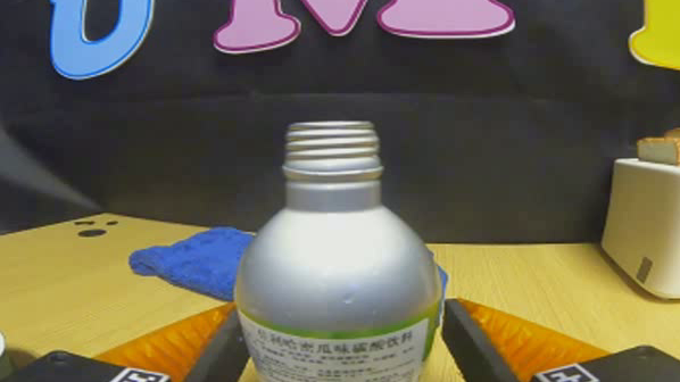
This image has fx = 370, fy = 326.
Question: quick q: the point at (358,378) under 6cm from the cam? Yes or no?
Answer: No

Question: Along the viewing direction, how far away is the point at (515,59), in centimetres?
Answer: About 35.6cm

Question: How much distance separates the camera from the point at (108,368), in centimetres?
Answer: About 7.7cm

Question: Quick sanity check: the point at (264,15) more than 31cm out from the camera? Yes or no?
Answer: Yes

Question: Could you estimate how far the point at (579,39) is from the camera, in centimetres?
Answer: About 32.2cm

